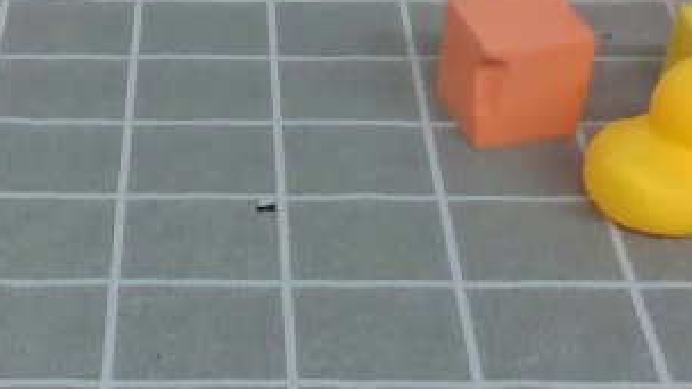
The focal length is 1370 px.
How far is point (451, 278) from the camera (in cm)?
41.2
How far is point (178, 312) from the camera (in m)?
0.40
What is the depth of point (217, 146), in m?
0.47
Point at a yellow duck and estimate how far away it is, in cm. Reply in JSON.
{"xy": [668, 174], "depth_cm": 41.6}
